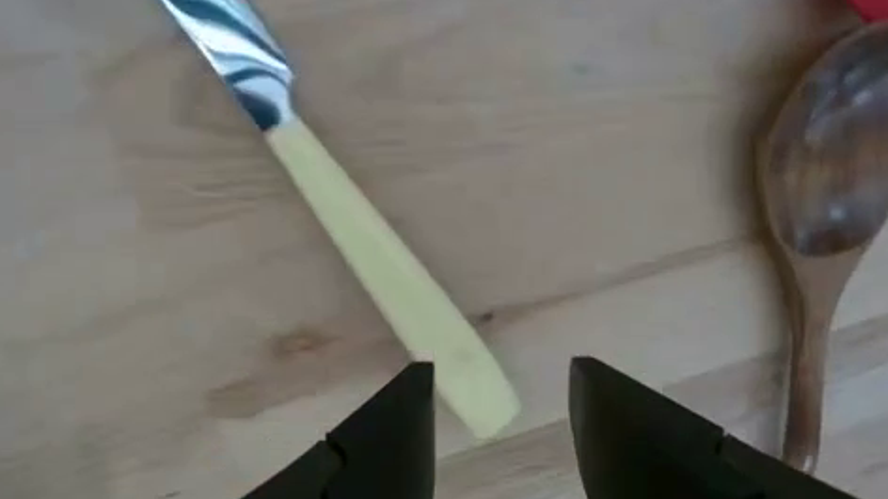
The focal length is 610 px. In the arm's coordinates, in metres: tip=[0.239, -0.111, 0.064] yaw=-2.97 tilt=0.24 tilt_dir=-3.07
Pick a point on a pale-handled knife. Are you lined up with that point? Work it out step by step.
Pale-handled knife: at (380, 277)
Going straight down, the gripper lands at: (422, 256)
Offset right in the picture: about -0.012 m
Offset up in the picture: about -0.004 m
Picture right, in the arm's axes = (cos(yaw), sin(yaw)) = (cos(-2.97), sin(-2.97)) = (-0.985, -0.171)
Picture up, in the arm's axes = (-sin(yaw), cos(yaw)) = (0.171, -0.985)
Move = offset right * picture right + offset up * picture up = -0.012 * (-0.985, -0.171) + (-0.004) * (0.171, -0.985) = (0.011, 0.006) m
New position = tip + move = (0.239, -0.111) + (0.011, 0.006) = (0.250, -0.105) m
Length of the move = sqrt(0.011^2 + 0.006^2) = 0.013 m
Lined up (within 0.02 m)? 0.013 < 0.02, so yes
